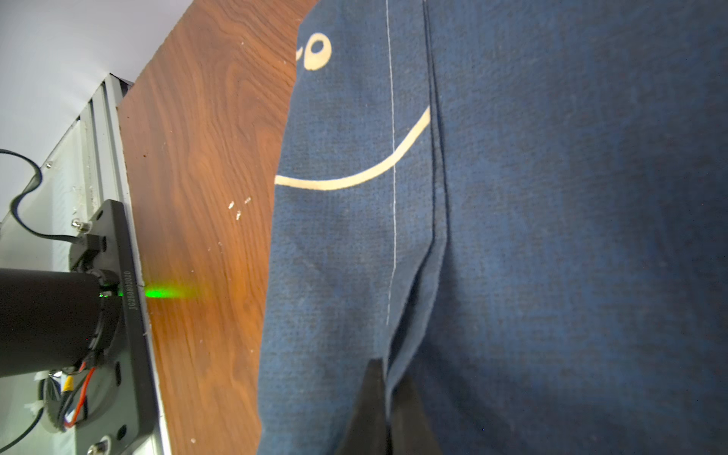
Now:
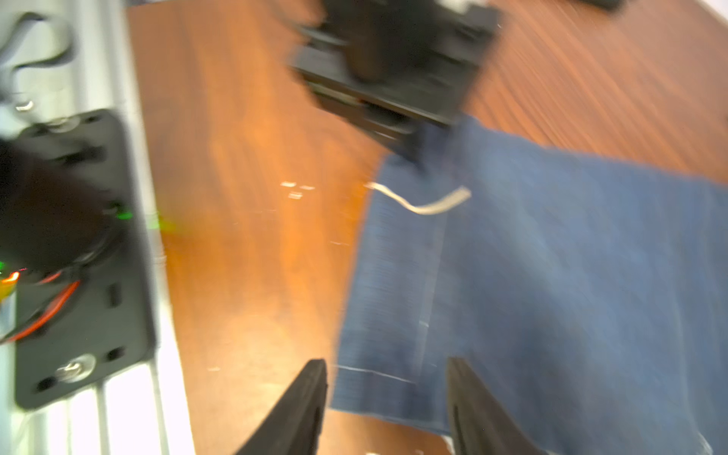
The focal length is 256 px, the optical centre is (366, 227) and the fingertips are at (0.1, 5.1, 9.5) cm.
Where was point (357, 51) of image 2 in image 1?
out of view
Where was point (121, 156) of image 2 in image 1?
[117, 238]
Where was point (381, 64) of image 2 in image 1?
out of view
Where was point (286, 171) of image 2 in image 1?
[227, 191]
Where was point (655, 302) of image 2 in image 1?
out of view
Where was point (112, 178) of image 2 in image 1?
[112, 261]
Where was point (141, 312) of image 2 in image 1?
[134, 386]
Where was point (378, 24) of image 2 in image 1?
out of view
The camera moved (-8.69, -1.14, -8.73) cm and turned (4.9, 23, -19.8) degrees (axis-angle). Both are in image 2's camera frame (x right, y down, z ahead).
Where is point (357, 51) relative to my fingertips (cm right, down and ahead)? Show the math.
In image 1: out of view, so can't triangulate
Estimated depth: about 12.1 cm
Right of the camera: about -0.5 cm
Down from the camera: about -7.8 cm
From the fingertips = (right, down, depth) - fingertips = (-0.5, -7.8, 12.1) - (0.1, 5.1, 9.5) = (-0.6, -12.9, 2.6) cm
Between the fingers? no
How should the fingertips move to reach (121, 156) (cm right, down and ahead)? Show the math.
In image 1: (117, 238)
Lens distortion: small
Without the rotation = (117, 238) rotated by (-4.9, -23, 19.8) degrees = (-212, 96)
Parallax in x = -212 - 121 = -333 px
Pixels from centre = -212 - 366 = -578 px
Depth = (focal length * move right - pixels from centre * move ahead) / parallax = (256 * (-8.69) - (-578) * (-8.73)) / (-333) = (-2224.64 - 5045.94) / (-333) = -7270.58 / (-333) = 21.8 cm
Right of the camera: about -21.1 cm
Down from the camera: about -5.6 cm
From the fingertips = (right, down, depth) - fingertips = (-21.1, -5.6, 21.8) - (0.1, 5.1, 9.5) = (-21.2, -10.7, 12.3) cm
Between the fingers? no
